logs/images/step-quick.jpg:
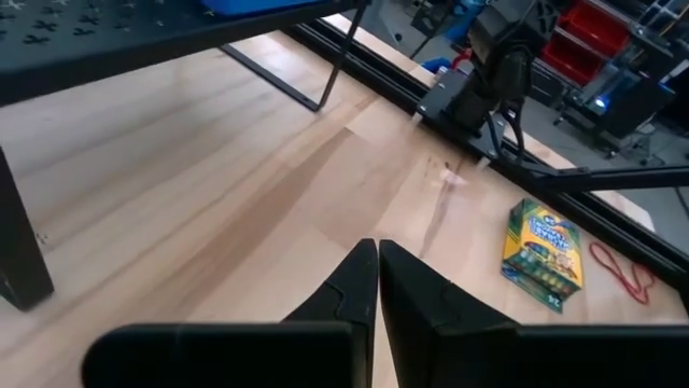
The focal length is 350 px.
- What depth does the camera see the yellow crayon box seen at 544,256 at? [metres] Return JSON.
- {"result_m": 0.347}
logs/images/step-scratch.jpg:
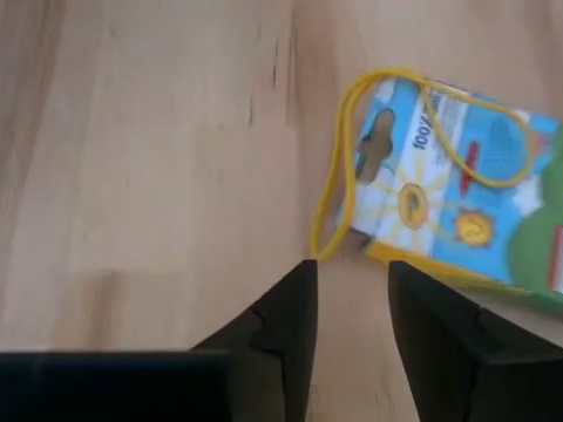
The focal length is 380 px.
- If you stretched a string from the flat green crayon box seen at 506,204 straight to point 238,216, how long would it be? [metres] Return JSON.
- {"result_m": 0.104}
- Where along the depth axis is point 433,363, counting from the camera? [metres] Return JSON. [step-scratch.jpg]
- {"result_m": 0.072}
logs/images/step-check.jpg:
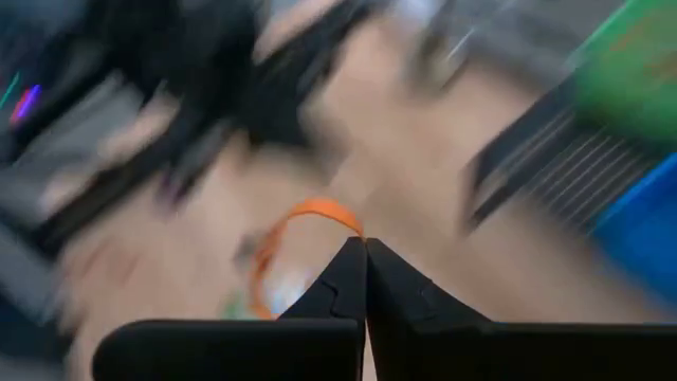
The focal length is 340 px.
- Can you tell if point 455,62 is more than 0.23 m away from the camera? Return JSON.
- {"result": true}
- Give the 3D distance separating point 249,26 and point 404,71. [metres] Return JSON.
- {"result_m": 0.349}
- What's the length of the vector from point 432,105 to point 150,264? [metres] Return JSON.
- {"result_m": 0.484}
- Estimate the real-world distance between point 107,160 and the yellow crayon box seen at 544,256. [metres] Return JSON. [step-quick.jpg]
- {"result_m": 0.396}
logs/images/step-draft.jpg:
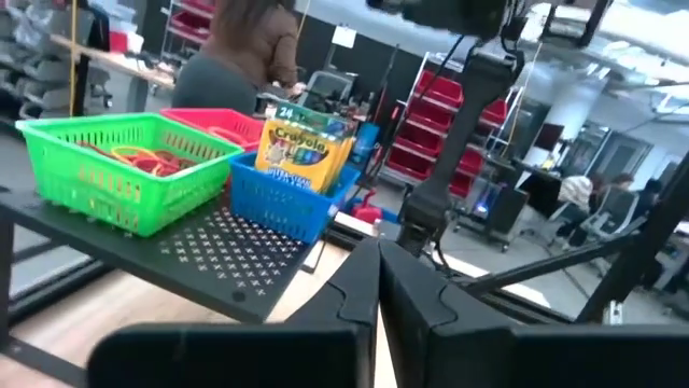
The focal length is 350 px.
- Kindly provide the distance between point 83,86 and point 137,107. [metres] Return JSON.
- {"result_m": 0.336}
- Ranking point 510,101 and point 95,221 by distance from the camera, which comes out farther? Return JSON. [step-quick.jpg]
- {"result": "point 510,101"}
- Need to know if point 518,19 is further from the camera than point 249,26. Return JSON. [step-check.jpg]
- {"result": true}
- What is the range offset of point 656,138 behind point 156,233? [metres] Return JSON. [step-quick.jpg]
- {"result_m": 2.878}
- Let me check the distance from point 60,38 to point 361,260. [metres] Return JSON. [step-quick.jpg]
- {"result_m": 0.135}
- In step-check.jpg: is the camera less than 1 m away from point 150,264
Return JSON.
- {"result": true}
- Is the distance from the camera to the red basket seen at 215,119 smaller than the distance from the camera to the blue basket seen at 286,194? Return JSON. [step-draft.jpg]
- {"result": false}
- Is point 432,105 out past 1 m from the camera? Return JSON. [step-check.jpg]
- {"result": false}
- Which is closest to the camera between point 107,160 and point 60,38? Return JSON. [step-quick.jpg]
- {"result": "point 60,38"}
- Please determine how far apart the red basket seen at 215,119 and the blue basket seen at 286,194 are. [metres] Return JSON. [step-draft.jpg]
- {"result_m": 0.238}
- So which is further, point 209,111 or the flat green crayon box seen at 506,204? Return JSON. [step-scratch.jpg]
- {"result": "point 209,111"}
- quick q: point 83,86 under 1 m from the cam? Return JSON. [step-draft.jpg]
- {"result": false}
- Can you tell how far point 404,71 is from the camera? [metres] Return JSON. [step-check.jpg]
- {"result_m": 0.536}
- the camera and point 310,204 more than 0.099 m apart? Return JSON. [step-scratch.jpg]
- {"result": true}
